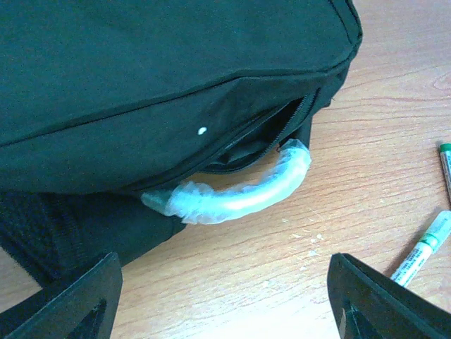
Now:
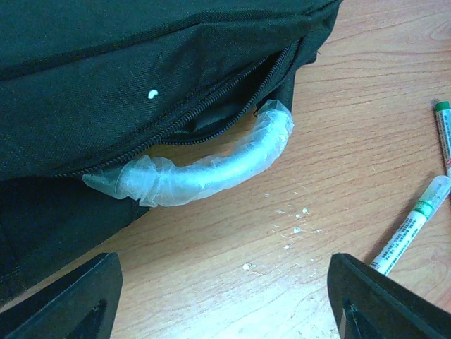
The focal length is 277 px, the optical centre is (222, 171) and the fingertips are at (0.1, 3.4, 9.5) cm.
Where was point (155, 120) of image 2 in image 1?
[201, 151]
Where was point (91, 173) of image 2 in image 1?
[149, 192]
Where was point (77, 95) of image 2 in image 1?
[148, 131]
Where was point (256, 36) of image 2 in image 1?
[282, 87]
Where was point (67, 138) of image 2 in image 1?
[137, 163]
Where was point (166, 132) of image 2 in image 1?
[208, 162]
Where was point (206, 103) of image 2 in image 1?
[240, 139]
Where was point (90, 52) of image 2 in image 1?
[160, 100]
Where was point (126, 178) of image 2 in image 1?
[175, 199]
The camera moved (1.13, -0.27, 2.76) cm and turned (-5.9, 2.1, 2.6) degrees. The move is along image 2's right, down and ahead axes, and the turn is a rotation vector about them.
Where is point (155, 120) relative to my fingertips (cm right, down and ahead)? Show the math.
Same point in image 1: (201, 151)
Lens distortion: small
With the camera's turn undone = (201, 151) rotated by (5.9, -2.1, -2.6) degrees = (189, 123)
Disparity in x = 189 - 155 = 34 px
Pixels from centre = 189 - 222 = -33 px
Depth = (focal length · move right - pixels from centre · move ahead) / disparity = (277 · 1.13 - (-33) · 2.76) / 34 = (313.01 - (-91.08)) / 34 = 404.09 / 34 = 11.9 cm
Right of the camera = (x - centre x) · depth / focal length = (155 - 222) · 11.9 / 277 = -2.9 cm
Down from the camera = (y - centre y) · depth / focal length = (120 - 171) · 11.9 / 277 = -2.2 cm
From the fingertips = (right, down, depth) - fingertips = (-2.9, -2.2, 11.9) - (0.1, 3.4, 9.5) = (-3.0, -5.6, 2.4) cm
Between the fingers? no
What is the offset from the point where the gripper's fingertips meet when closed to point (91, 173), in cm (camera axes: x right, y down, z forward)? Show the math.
Same point in image 1: (149, 192)
Lens distortion: small
With the camera's turn undone = (149, 192) rotated by (5.9, -2.1, -2.6) degrees = (139, 167)
Disparity in x = 139 - 91 = 48 px
Pixels from centre = 139 - 222 = -83 px
Depth = (focal length · move right - pixels from centre · move ahead) / disparity = (277 · 1.13 - (-83) · 2.76) / 48 = (313.01 - (-229.08)) / 48 = 542.09 / 48 = 11.3 cm
Right of the camera = (x - centre x) · depth / focal length = (91 - 222) · 11.3 / 277 = -5.3 cm
Down from the camera = (y - centre y) · depth / focal length = (173 - 171) · 11.3 / 277 = 0.1 cm
From the fingertips = (right, down, depth) - fingertips = (-5.3, 0.1, 11.3) - (0.1, 3.4, 9.5) = (-5.4, -3.3, 1.8) cm
Between the fingers? no
